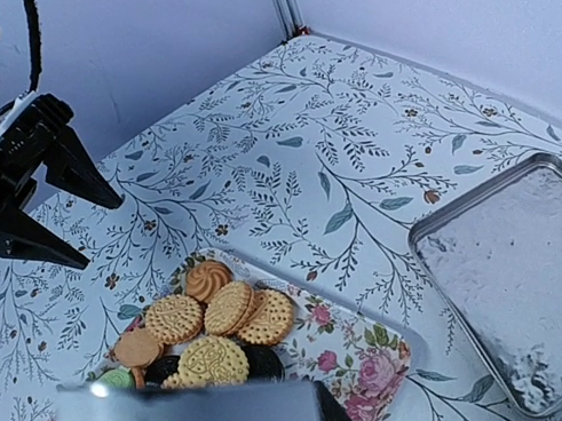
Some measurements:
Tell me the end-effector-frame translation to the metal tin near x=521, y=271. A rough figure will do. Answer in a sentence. The fingertips will meet the metal tin near x=521, y=271 after a gripper-frame move of 0.22 metres right, 0.06 metres down and 0.13 metres forward.
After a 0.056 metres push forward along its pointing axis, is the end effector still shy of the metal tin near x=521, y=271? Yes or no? Yes.
